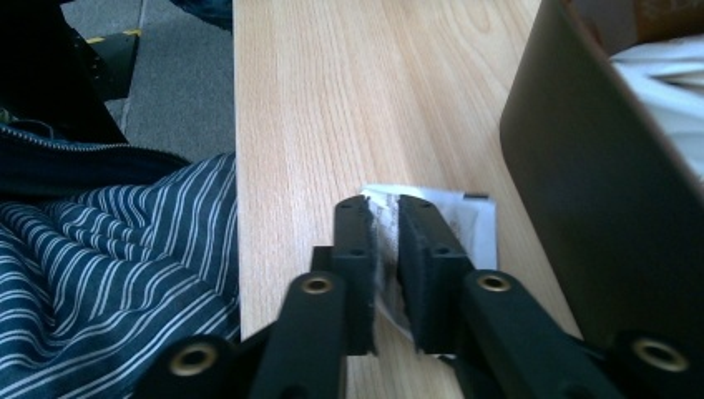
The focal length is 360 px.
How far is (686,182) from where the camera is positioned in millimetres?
64

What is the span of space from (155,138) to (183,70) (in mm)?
244

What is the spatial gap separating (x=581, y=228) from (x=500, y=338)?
6.1 centimetres

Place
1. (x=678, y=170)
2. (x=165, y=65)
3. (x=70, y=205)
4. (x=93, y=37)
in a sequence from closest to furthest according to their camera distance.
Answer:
(x=678, y=170) < (x=70, y=205) < (x=165, y=65) < (x=93, y=37)

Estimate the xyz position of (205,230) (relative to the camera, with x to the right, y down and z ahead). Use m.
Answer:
(-0.086, 0.018, 0.212)

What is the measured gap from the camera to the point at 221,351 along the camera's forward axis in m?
0.055

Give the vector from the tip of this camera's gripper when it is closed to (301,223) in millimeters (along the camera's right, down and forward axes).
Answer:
(-28, 3, 26)

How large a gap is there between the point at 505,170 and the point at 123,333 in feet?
0.558

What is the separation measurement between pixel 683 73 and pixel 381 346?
120mm

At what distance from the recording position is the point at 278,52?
0.185m

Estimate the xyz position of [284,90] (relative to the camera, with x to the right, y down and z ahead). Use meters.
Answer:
(-0.032, -0.052, 0.172)

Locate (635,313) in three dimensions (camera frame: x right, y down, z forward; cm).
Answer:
(6.6, 2.7, 8.4)

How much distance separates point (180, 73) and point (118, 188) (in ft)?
3.183

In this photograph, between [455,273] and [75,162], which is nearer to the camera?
[455,273]

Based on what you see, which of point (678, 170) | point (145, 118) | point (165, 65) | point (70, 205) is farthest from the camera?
point (165, 65)

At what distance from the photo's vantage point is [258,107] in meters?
0.169

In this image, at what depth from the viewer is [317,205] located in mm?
141

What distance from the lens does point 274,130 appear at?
6.35 inches

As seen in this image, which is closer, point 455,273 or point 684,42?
point 455,273

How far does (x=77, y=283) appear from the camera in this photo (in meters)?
0.163

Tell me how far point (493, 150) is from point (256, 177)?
9.7 cm

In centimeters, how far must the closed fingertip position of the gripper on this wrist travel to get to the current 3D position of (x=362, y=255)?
3.8

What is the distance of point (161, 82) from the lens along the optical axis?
3.446 feet

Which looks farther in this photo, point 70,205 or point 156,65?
point 156,65

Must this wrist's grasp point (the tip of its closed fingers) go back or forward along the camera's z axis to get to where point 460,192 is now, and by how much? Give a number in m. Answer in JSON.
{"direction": "forward", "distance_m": 0.023}

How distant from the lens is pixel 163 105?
100.5 centimetres

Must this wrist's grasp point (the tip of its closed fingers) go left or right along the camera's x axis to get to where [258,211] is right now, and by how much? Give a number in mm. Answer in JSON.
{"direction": "left", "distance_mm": 46}
